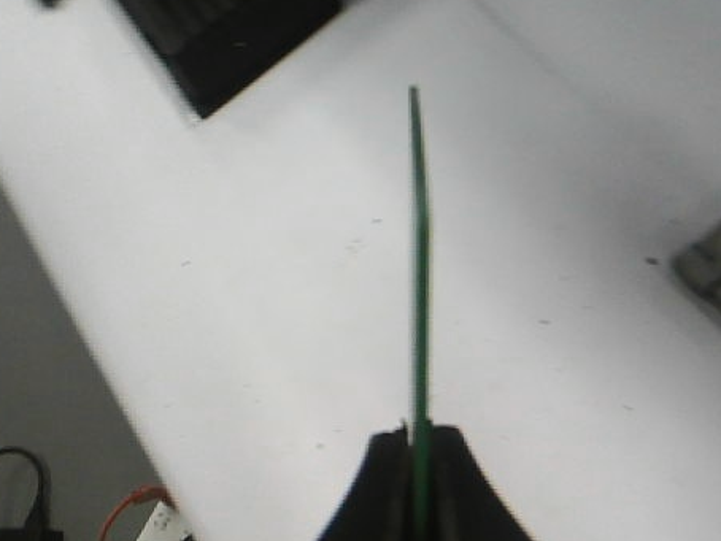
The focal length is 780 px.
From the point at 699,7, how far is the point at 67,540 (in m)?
1.182

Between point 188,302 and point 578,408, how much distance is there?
18.3cm

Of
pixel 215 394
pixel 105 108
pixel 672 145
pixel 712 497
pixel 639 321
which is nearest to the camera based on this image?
pixel 712 497

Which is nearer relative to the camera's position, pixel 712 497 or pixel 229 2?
pixel 712 497

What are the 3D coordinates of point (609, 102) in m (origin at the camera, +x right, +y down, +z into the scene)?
(0.108, -0.073, 0.338)

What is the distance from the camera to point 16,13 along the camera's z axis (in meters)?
0.489

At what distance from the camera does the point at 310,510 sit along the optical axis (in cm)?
31.1

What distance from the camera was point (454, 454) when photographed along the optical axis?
101 mm

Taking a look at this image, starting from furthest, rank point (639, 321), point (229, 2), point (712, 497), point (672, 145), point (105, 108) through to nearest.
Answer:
point (105, 108) > point (229, 2) > point (672, 145) > point (639, 321) > point (712, 497)

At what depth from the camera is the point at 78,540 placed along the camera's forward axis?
3.975 feet

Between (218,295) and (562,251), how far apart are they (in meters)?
0.157

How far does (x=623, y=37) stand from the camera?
347 mm

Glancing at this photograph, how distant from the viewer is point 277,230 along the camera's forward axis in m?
0.368

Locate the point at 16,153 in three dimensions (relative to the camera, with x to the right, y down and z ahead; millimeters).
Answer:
(-187, -64, 441)

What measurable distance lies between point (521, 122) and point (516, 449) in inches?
5.72

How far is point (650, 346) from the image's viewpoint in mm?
292

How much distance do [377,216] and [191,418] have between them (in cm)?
12.0

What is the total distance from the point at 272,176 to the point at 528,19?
0.143 metres

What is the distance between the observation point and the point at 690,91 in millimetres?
327

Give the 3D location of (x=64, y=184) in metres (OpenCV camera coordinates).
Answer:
(-0.154, -0.045, 0.421)

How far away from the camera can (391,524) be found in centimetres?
8.6

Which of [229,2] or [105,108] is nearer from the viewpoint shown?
[229,2]

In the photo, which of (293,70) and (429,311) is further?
(293,70)
